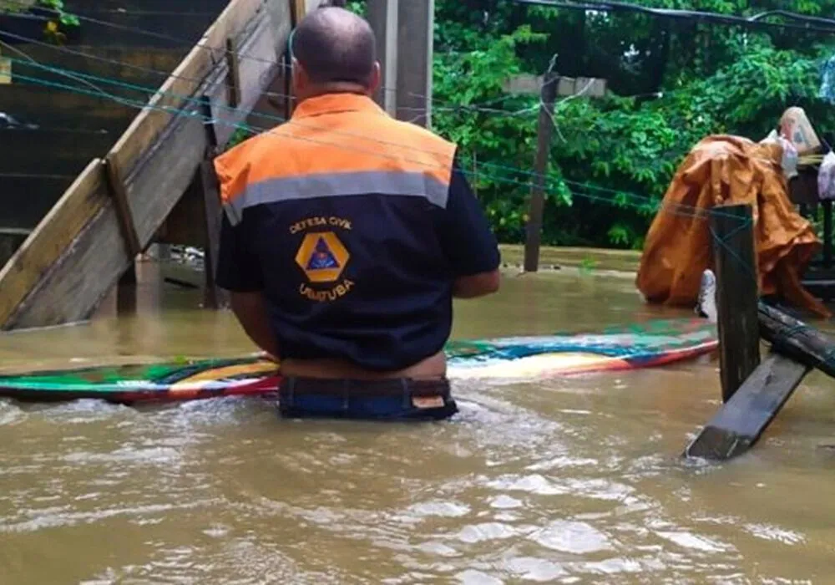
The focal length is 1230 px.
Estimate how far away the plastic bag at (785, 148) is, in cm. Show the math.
Endpoints: (767, 135), (797, 174)
Actual span ≈ 33.4 cm
Apparent span = √((797 - 767)² + (174 - 135)²) = 49 px
Depth = focal length × actual span / apparent span = 1230 × 33.4 / 49 = 838.4 cm
